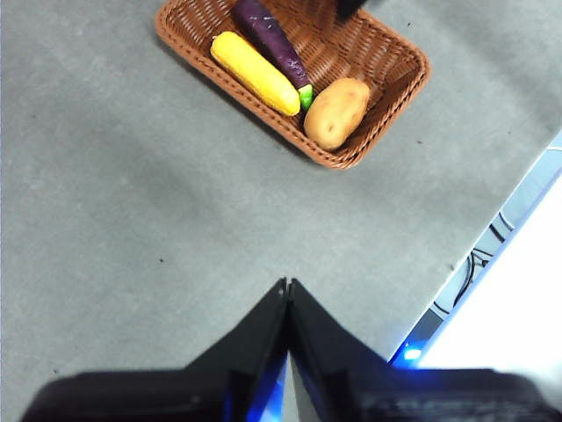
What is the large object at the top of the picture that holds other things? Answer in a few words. A brown woven basket
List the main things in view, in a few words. Basket, purple vegetable, yellow vegetable, potato, gray surface, cables, gripper
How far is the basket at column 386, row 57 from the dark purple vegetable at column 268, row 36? ~14.9 centimetres
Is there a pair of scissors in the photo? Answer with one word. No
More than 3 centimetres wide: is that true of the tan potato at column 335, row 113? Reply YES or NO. YES
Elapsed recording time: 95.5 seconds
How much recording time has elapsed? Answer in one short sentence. The elapsed recording time is 95.5 seconds.
